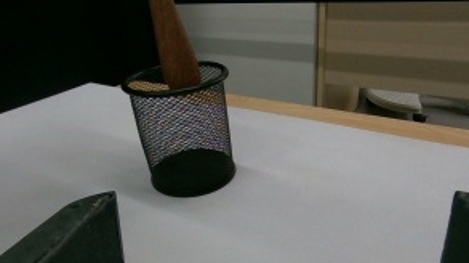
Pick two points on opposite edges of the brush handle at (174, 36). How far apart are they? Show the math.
True span ≈ 2.5 cm
Edges: (156, 41), (186, 34)
Span in the image = √((186 - 156)² + (41 - 34)²) = 31 px
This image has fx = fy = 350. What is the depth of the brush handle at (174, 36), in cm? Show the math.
Distance = focal length · true span / span in the image = 350 · 2.5 / 31 = 28.2 cm
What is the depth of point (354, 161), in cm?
34.9
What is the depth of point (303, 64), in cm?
148.6
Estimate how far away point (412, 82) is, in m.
1.328
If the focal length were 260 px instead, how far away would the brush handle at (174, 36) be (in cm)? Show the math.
Distance = focal length · true span / span in the image = 260 · 2.5 / 31 = 21.0 cm
